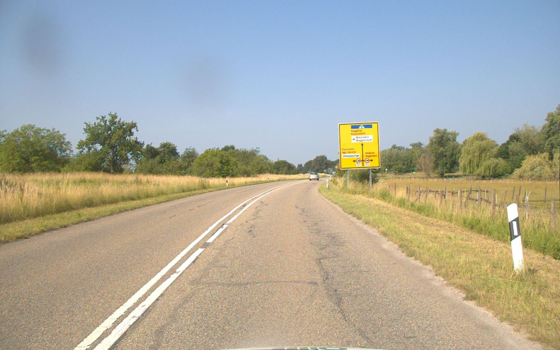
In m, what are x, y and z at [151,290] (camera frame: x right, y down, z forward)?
(-1.71, 1.46, 6.06)

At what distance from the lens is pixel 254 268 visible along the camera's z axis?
7462 millimetres

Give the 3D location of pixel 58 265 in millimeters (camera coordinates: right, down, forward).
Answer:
(-3686, 1445, 7665)

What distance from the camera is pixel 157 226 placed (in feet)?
43.2

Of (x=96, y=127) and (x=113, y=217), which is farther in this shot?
(x=96, y=127)

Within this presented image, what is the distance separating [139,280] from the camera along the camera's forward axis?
668 centimetres

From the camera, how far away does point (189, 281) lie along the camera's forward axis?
21.7 feet

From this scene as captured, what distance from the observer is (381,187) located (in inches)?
1269

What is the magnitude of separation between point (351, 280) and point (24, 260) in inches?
223

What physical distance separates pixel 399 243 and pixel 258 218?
21.8 feet

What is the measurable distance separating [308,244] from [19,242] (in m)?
6.30

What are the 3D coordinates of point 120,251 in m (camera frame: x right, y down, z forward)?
(-3.13, 1.45, 8.99)

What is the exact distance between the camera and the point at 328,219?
14.9 m

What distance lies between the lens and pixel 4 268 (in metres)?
7.39

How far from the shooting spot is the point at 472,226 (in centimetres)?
1618

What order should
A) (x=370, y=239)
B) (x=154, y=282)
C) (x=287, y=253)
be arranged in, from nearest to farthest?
1. (x=154, y=282)
2. (x=287, y=253)
3. (x=370, y=239)

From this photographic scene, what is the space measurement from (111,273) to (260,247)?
10.6 feet

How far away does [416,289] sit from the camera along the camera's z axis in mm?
6169

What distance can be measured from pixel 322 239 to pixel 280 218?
4.73m

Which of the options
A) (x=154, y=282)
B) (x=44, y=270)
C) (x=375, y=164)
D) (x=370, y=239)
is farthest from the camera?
(x=375, y=164)

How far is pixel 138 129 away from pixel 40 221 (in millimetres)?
57475

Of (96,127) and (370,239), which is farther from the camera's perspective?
(96,127)

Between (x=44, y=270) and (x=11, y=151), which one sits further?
(x=11, y=151)
